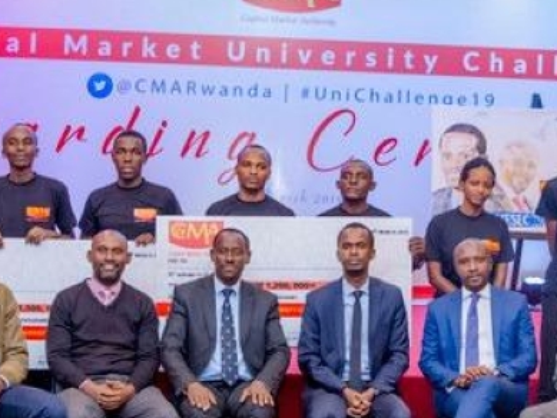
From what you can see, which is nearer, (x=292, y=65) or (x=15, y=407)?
(x=15, y=407)

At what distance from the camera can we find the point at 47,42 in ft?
28.5

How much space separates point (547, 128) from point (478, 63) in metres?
0.69

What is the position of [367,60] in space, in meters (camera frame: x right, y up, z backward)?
(0.64, 1.06, -8.69)

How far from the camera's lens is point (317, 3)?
873 centimetres

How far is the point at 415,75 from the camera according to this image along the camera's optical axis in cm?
871

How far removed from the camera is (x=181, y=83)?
8.68 metres

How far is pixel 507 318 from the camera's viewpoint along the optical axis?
567 centimetres

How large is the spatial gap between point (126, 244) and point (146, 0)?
342 centimetres

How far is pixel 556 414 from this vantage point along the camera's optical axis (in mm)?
5187

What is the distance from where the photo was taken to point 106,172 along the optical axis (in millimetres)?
8701

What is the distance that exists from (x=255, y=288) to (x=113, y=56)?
11.0ft

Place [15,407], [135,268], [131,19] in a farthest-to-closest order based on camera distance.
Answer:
1. [131,19]
2. [135,268]
3. [15,407]

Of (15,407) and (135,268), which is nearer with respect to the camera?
(15,407)

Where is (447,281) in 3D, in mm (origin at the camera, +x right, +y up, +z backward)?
(875, -373, -6284)

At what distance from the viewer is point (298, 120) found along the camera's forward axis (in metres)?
8.69

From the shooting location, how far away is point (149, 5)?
8.69 metres

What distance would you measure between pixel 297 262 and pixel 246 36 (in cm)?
299

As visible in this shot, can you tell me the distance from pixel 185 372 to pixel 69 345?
0.53 metres

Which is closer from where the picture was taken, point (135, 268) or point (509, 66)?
point (135, 268)

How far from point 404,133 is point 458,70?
614 millimetres

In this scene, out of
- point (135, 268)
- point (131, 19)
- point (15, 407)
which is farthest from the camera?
point (131, 19)

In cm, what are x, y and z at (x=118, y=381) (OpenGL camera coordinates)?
(-70, -76, -546)
